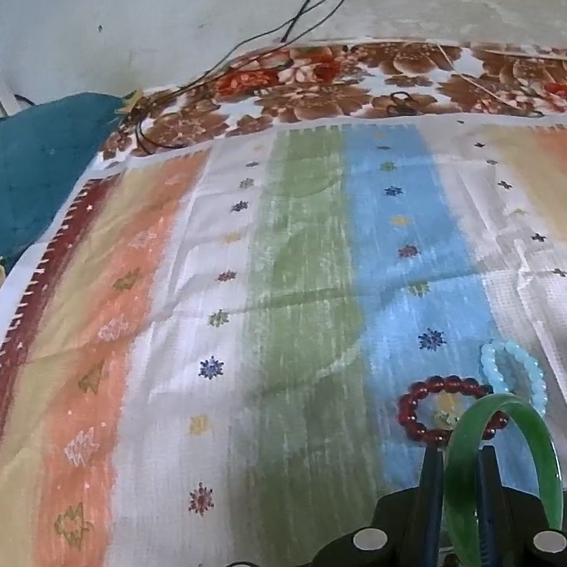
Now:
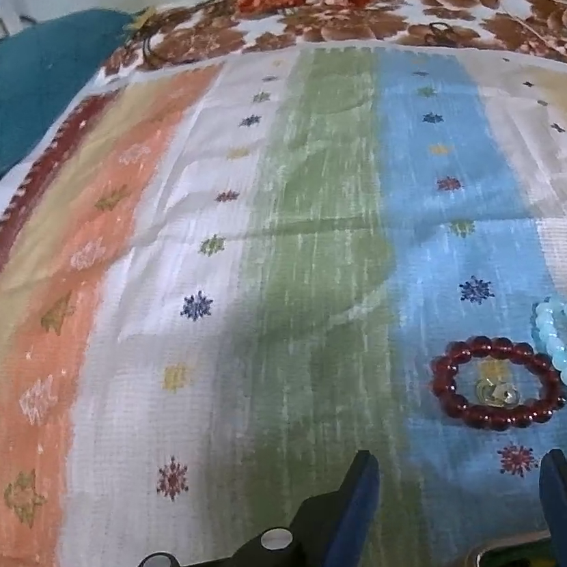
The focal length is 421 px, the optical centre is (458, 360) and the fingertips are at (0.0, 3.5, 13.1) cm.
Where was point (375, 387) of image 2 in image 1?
[353, 424]
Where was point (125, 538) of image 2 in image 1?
[163, 550]
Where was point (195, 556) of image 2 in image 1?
[220, 558]
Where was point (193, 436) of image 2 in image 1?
[216, 468]
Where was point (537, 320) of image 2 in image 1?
[482, 358]
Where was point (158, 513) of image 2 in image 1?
[191, 528]
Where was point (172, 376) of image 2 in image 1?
[196, 424]
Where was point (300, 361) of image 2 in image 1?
[295, 408]
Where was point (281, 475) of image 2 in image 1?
[285, 493]
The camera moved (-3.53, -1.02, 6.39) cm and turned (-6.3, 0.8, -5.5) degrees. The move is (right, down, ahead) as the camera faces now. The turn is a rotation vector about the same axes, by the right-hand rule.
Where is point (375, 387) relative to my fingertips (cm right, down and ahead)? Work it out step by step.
Match in image 1: (353, 424)
Lens distortion: too large to triangulate
Depth ≈ 23.4 cm
Right of the camera = (x − centre x) × depth ÷ focal length = (375 − 458) × 23.4 ÷ 421 = -4.6 cm
Down from the camera = (y − centre y) × depth ÷ focal length = (387 − 360) × 23.4 ÷ 421 = 1.5 cm
From the fingertips = (right, down, depth) − fingertips = (-4.6, 1.5, 23.4) − (0.0, 3.5, 13.1) = (-4.6, -2.0, 10.3) cm
Would closing now pinch that exact spot? no
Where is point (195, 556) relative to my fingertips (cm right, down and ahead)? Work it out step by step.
Match in image 1: (220, 558)
Lens distortion: significant, but it mostly cancels in the depth
With the camera's turn undone = (220, 558) rotated by (6.3, -0.8, 5.5) degrees = (207, 483)
Parallax in y = 483 − 556 = -73 px
Pixels from centre = 483 − 360 = 123 px
Depth = (focal length × move down − pixels from centre × move ahead) ÷ parallax = (421 × (-1.02) − 123 × 6.39) ÷ (-73) = (-429.42 − 785.97) ÷ (-73) = -1215.39 ÷ (-73) = 16.6 cm
Right of the camera ≈ -13.4 cm
Down from the camera ≈ 10.0 cm
From the fingertips = (right, down, depth) − fingertips = (-13.4, 10.0, 16.6) − (0.0, 3.5, 13.1) = (-13.4, 6.5, 3.5) cm
Would closing now pinch that exact spot? no
